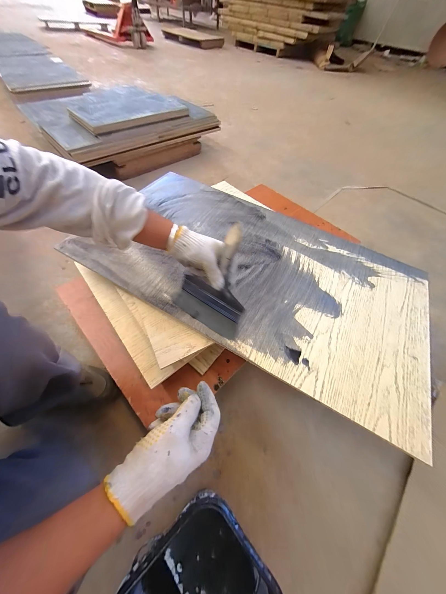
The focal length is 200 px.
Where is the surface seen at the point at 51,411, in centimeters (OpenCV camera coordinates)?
(-44.5, 29.7, 52.4)

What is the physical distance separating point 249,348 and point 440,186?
199.3 cm

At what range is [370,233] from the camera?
107.1 cm

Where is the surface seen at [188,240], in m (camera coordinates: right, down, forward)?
(-0.066, -0.106, 0.381)

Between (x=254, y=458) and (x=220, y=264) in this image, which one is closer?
(x=220, y=264)

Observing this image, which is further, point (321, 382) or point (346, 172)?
point (346, 172)

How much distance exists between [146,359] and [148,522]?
35.8 centimetres

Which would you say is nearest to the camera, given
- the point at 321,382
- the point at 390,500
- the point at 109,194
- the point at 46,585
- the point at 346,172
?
the point at 46,585

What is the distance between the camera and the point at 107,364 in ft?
1.71

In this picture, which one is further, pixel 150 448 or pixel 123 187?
pixel 123 187

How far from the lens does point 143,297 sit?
0.49 metres

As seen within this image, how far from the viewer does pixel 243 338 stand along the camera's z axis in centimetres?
44.2

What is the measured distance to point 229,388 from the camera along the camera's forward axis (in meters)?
0.62

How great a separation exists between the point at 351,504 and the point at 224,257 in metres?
0.63

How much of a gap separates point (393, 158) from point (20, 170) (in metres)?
2.30

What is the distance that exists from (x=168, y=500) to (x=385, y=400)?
522 millimetres

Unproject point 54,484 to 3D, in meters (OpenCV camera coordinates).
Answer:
(-0.227, 0.254, 0.274)

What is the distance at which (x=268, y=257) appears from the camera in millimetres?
577

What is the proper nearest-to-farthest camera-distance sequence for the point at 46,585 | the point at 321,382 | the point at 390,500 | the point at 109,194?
the point at 46,585, the point at 109,194, the point at 321,382, the point at 390,500

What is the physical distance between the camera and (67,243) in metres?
0.54

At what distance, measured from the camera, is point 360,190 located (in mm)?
1225

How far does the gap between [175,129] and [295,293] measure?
1218 mm

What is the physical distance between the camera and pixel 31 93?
147.7cm
